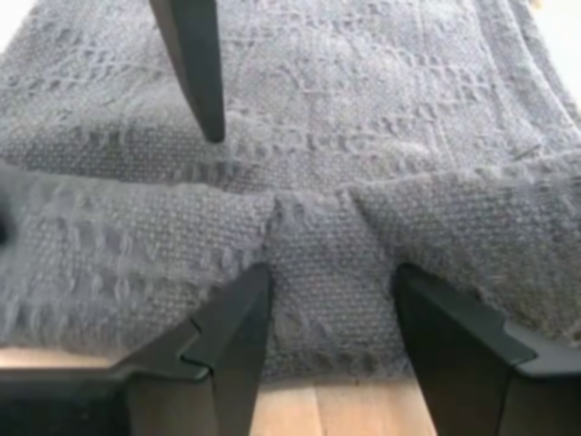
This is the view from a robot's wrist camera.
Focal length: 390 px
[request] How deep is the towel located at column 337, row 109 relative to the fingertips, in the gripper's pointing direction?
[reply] 0.059 m
